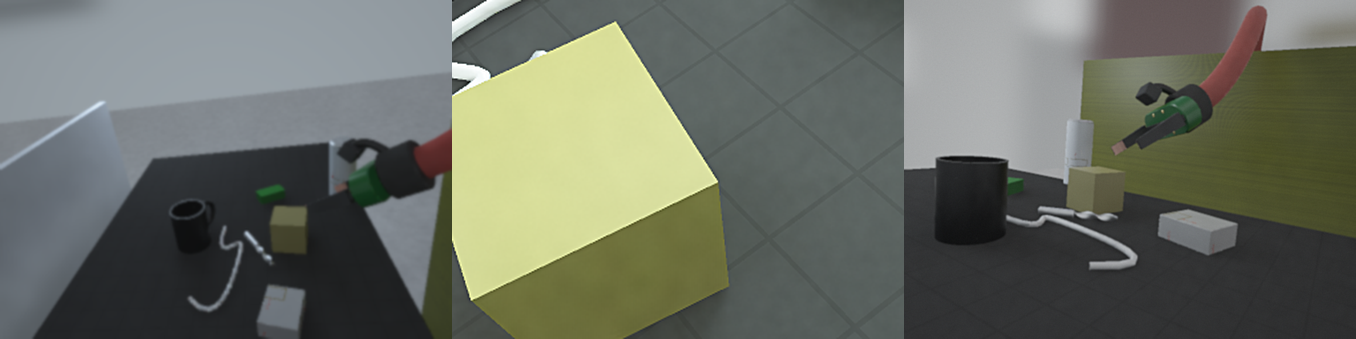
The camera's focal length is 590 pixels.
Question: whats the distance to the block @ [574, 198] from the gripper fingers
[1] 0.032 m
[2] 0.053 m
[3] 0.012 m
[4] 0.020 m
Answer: 2

